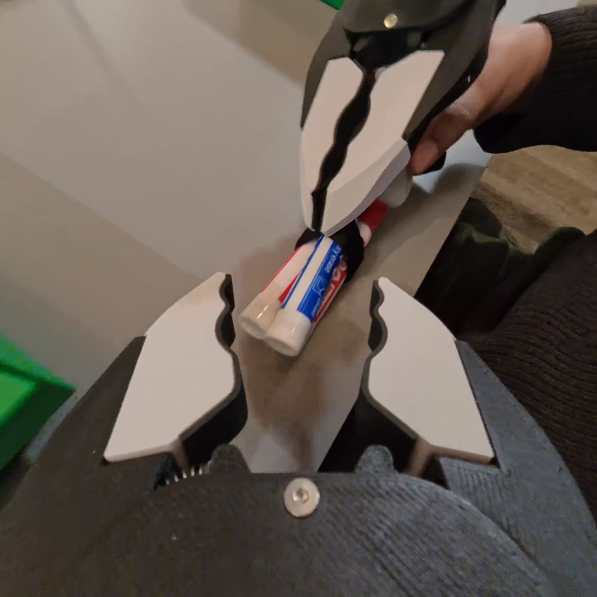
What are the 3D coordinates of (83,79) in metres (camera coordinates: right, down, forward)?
(-0.182, -0.186, 0.253)

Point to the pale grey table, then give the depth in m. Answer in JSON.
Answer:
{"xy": [91, 140], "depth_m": 0.229}

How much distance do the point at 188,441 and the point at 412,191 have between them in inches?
9.97

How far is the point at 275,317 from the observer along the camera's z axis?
14.0cm

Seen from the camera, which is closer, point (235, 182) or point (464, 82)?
point (464, 82)

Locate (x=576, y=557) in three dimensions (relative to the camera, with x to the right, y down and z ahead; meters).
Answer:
(0.045, 0.041, 0.045)

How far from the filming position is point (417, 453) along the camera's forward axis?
63 millimetres

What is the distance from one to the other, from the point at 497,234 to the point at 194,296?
3.617ft

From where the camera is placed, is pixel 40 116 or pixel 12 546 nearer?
pixel 12 546

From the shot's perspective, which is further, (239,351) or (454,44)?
(239,351)

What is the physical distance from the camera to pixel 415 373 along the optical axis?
0.077 m

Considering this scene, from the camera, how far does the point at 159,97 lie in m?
0.255

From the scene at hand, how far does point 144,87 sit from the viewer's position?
0.258 m

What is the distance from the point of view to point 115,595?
0.041 meters

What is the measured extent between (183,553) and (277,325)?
9.6 cm

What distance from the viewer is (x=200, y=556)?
44mm

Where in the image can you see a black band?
(352,249)

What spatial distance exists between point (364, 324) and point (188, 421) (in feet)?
0.479

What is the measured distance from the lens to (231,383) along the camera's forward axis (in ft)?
0.248
